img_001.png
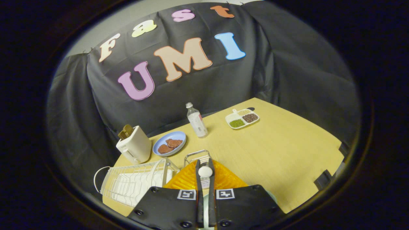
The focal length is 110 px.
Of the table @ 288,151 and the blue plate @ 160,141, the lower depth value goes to the table.
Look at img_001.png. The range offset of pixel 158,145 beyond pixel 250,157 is 23.5 cm.
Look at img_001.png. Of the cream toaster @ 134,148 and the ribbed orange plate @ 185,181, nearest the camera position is the ribbed orange plate.
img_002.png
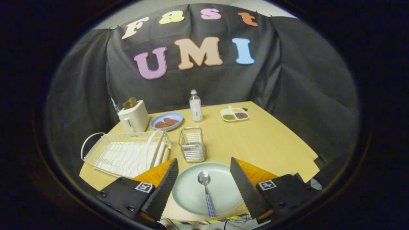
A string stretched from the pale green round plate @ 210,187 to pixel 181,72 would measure 85.1 cm.
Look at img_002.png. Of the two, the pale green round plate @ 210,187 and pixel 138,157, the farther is pixel 138,157.
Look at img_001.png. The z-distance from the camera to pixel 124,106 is 72.0 cm.
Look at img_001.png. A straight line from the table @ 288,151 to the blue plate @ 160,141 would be 63.6 cm long.
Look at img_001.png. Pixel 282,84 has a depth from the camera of 72.2 cm.
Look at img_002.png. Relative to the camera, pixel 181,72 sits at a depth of 77.5 cm.
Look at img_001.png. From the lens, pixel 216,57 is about 67.5 cm away.
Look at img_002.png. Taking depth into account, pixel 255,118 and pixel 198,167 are 46.4 cm apart.
